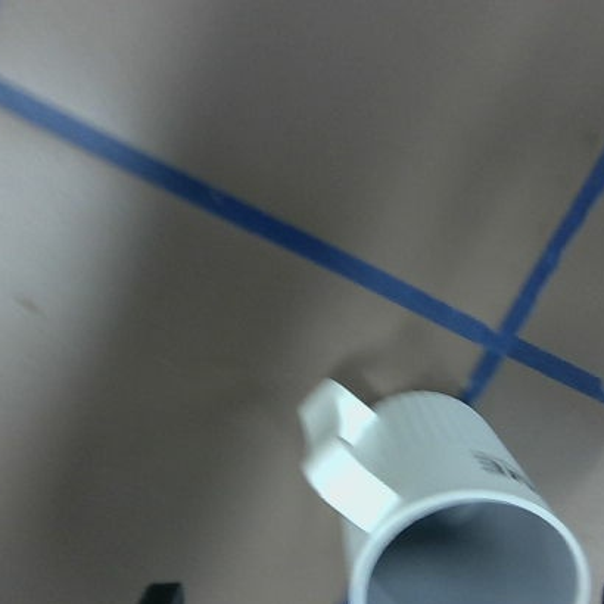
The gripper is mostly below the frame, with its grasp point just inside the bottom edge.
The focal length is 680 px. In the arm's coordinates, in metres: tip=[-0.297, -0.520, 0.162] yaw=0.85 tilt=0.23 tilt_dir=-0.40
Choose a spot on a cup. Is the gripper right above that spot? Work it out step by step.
Cup: pixel (469, 578)
Spot straight below the gripper: (334, 367)
Error right in the picture ≈ 0.057 m
Error up in the picture ≈ -0.088 m
Picture right, in the arm's axes = (cos(yaw), sin(yaw)) = (cos(0.85), sin(0.85)) = (0.660, 0.751)
Picture up, in the arm's axes = (-sin(yaw), cos(yaw)) = (-0.751, 0.660)
Move = error right × picture right + error up × picture up = 0.057 × (0.660, 0.751) + (-0.088) × (-0.751, 0.660) = (0.104, -0.015) m
Goal = tip + move = (-0.297, -0.520) + (0.104, -0.015) = (-0.193, -0.535) m
Length of the move = √(0.104² + (-0.015)²) = 0.105 m
Lined up (within 0.02 m)? 0.105 ≥ 0.02, so no
